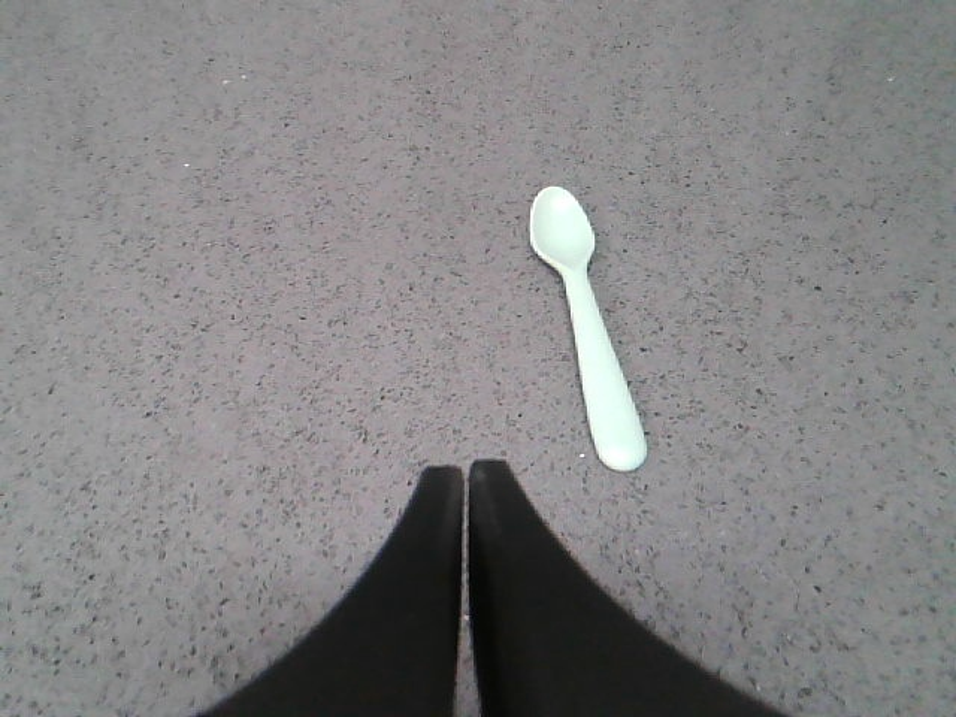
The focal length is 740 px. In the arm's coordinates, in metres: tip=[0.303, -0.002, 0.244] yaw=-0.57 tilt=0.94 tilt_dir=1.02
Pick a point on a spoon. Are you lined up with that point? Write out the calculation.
Spoon: pixel (562, 235)
Going straight down, the gripper lands at: (461, 671)
Gap right in the image ≈ 0.053 m
Gap up in the image ≈ 0.207 m
Image right, in the arm's axes = (cos(yaw), sin(yaw)) = (cos(-0.57), sin(-0.57)) = (0.842, -0.540)
Image up, in the arm's axes = (-sin(yaw), cos(yaw)) = (0.540, 0.842)
Move = gap right × image right + gap up × image up = 0.053 × (0.842, -0.540) + 0.207 × (0.540, 0.842) = (0.156, 0.146) m
Target = tip + move = (0.303, -0.002) + (0.156, 0.146) = (0.459, 0.144) m
Length of the move = √(0.156² + 0.146²) = 0.214 m
Lined up (within 0.02 m)? 0.214 ≥ 0.02, so no
